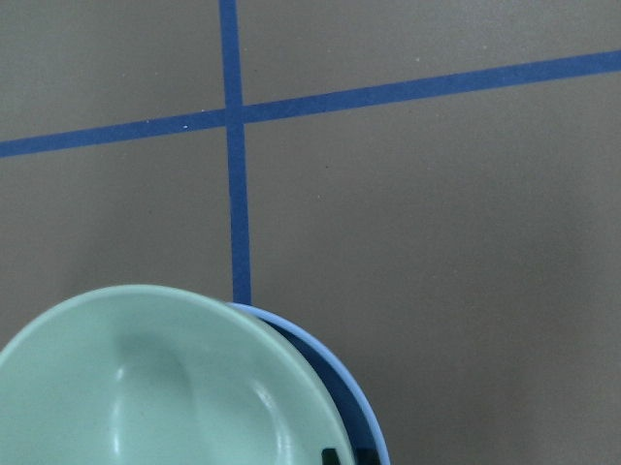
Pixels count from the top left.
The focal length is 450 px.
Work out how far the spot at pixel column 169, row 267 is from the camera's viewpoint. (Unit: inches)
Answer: approx. 9.6in
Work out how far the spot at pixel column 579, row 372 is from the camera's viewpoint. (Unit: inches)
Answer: approx. 7.9in
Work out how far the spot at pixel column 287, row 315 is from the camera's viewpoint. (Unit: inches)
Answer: approx. 9.0in
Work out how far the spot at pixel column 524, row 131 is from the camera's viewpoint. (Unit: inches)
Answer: approx. 8.4in
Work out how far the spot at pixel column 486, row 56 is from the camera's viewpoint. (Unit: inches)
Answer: approx. 8.7in
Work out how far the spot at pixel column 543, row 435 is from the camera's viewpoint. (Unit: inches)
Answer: approx. 7.9in
